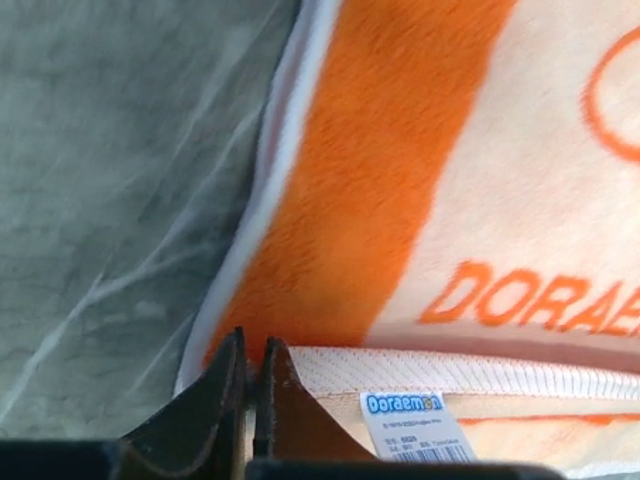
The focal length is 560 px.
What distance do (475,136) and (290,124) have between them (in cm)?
5.9

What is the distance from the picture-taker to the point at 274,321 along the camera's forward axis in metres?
0.17

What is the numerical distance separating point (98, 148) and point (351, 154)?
65 mm

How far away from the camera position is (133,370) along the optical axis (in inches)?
6.20

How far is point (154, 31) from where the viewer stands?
0.397 ft

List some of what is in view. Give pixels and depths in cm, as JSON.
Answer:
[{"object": "small Doraemon label", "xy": [404, 408], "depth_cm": 17.1}]

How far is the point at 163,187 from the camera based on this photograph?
0.14m

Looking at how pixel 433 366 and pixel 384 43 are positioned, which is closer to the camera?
pixel 384 43

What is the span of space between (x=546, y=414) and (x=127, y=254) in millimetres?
206

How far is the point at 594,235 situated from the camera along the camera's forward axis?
21.3cm

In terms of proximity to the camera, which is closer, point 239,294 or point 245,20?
point 245,20

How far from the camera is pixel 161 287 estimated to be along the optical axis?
14.9cm

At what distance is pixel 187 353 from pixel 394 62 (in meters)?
0.10

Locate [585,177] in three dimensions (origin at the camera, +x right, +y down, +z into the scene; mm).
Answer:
(90, -21, 196)

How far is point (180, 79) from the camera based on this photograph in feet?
0.42

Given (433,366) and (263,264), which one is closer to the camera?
(263,264)

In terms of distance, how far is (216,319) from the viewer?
0.16m

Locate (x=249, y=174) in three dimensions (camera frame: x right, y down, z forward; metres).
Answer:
(-0.019, -0.017, 0.147)
